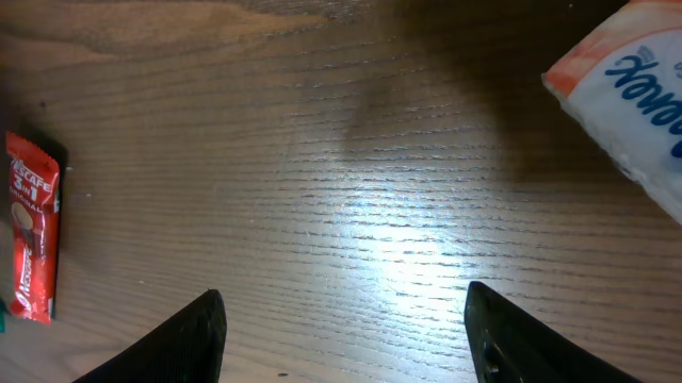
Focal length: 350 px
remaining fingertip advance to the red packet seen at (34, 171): 0.11 meters
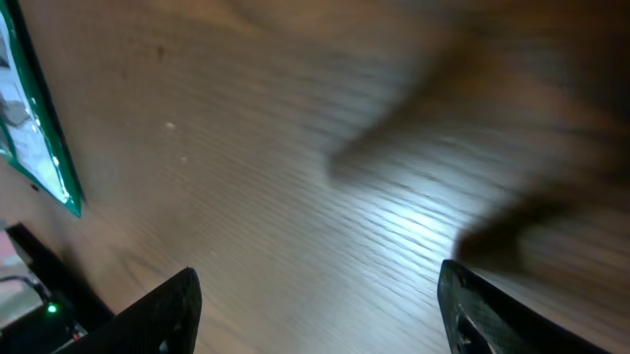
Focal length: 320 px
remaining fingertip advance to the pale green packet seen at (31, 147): 0.16 meters
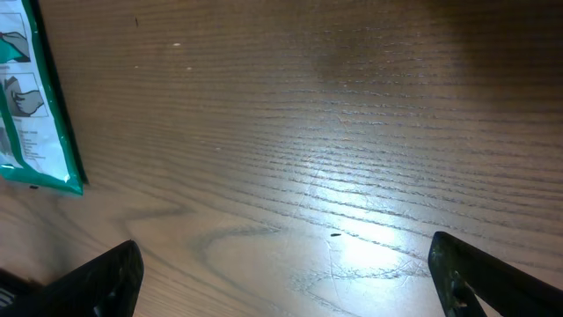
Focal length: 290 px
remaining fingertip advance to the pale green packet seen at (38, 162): 0.18 meters
